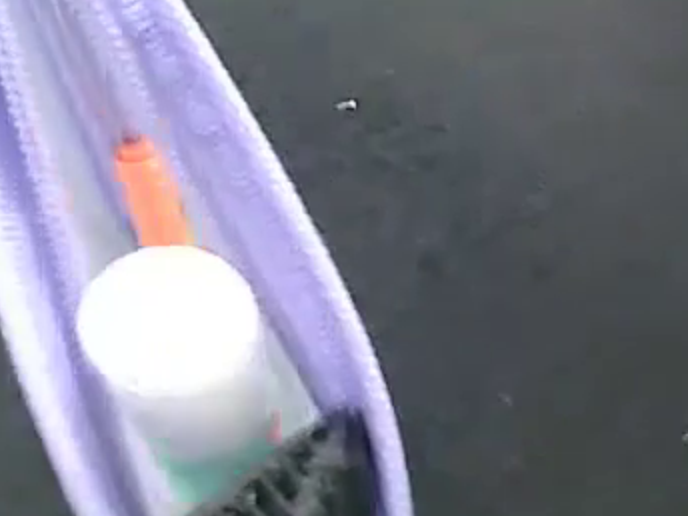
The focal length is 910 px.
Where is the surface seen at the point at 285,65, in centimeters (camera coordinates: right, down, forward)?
(-2.5, -8.1, 39.1)

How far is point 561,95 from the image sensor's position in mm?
392

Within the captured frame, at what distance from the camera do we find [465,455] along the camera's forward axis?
0.304 metres

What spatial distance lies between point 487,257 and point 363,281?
0.049 metres

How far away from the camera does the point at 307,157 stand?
0.366m

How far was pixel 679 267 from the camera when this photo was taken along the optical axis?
1.148 ft

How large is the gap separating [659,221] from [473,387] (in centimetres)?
11.1

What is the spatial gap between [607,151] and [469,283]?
92 millimetres

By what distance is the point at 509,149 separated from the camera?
375 millimetres

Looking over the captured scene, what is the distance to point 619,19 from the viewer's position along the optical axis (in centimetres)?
41.8

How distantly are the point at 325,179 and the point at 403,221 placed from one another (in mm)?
36

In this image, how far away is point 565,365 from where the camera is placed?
324 mm

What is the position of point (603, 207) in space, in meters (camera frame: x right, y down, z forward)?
(0.105, -0.021, 0.362)

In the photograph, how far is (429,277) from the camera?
340mm

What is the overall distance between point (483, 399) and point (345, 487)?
20.0 centimetres

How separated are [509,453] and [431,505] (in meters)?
0.033

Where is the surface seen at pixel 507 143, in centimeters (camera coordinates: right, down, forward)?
(6.8, -4.8, 37.6)

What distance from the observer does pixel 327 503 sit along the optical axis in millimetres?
117
